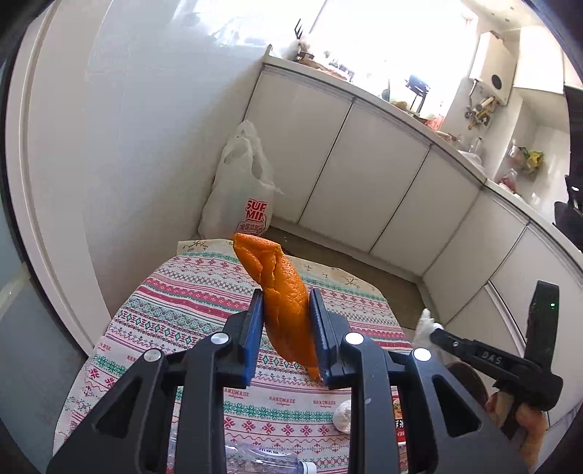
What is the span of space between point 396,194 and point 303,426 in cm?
96.6

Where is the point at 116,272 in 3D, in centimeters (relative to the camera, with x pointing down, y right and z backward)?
(7.1, -39.0, -40.0)

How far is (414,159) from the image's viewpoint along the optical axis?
32.70 inches

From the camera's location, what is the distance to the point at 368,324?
18.20 inches

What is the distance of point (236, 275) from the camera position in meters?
0.449

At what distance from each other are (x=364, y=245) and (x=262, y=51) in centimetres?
100.6

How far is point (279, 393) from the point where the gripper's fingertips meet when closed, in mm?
242

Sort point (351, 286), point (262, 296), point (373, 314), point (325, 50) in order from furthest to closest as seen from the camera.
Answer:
point (325, 50) → point (351, 286) → point (373, 314) → point (262, 296)

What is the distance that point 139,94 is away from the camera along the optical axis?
260mm

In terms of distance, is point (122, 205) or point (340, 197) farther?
point (340, 197)

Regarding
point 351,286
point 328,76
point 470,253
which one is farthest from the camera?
point 470,253

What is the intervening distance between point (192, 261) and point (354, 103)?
0.820 metres

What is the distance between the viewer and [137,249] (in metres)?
0.475

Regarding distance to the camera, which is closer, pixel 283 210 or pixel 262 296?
pixel 262 296

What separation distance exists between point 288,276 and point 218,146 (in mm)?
755

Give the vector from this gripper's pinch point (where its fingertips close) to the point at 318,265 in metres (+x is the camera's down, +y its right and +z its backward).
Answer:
(0.030, 0.082, -0.446)

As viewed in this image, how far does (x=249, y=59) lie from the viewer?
577 mm

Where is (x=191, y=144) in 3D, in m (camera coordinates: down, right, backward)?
(-0.270, -0.266, -0.546)

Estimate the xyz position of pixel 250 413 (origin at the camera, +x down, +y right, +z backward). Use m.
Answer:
(0.237, -0.051, -0.239)

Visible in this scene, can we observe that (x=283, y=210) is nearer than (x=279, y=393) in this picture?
No

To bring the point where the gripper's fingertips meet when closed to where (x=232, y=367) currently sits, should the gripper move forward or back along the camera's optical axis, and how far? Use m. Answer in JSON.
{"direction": "back", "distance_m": 0.066}

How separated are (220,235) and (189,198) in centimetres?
21.0

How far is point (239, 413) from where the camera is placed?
0.767 ft

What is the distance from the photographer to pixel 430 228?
3.229 feet

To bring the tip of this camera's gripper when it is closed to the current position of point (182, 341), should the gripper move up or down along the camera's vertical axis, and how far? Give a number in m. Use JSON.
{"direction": "down", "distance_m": 0.119}

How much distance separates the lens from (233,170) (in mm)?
760

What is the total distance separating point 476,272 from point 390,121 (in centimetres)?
76.7
